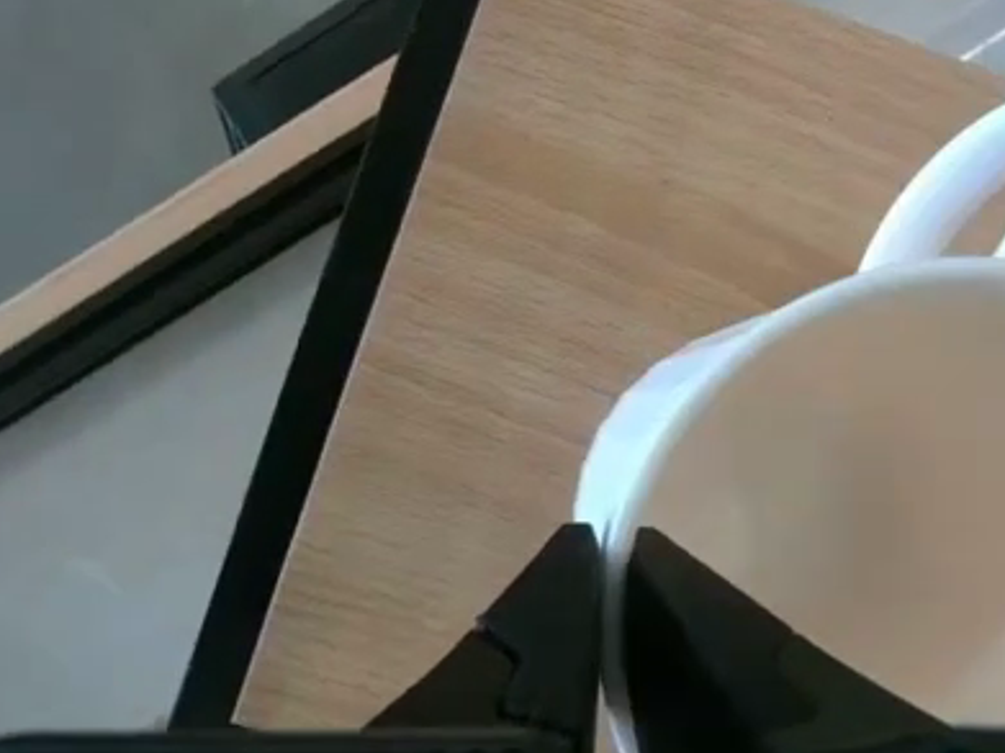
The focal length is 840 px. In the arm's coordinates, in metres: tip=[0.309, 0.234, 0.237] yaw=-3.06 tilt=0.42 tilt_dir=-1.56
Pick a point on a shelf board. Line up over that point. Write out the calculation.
Shelf board: at (551, 253)
Going straight down, the gripper lands at: (567, 527)
Error right in the picture ≈ -0.003 m
Error up in the picture ≈ 0.062 m
Picture right, in the arm's axes = (cos(yaw), sin(yaw)) = (cos(-3.06), sin(-3.06)) = (-0.997, -0.082)
Picture up, in the arm's axes = (-sin(yaw), cos(yaw)) = (0.082, -0.997)
Move = error right * picture right + error up * picture up = -0.003 * (-0.997, -0.082) + 0.062 * (0.082, -0.997) = (0.008, -0.062) m
Target = tip + move = (0.309, 0.234) + (0.008, -0.062) = (0.317, 0.172) m
Distance to move = sqrt(0.008^2 + (-0.062)^2) = 0.063 m
Lined up before moving (within 0.02 m)? 0.063 >= 0.02, so no
